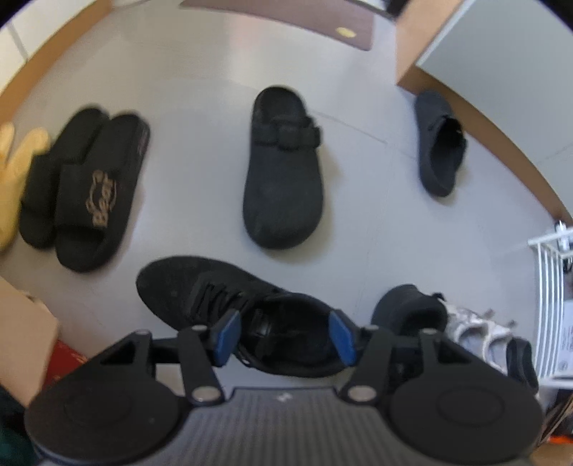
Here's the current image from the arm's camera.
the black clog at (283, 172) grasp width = 11 centimetres
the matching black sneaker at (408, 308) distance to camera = 34 centimetres
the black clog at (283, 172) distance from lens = 37 centimetres
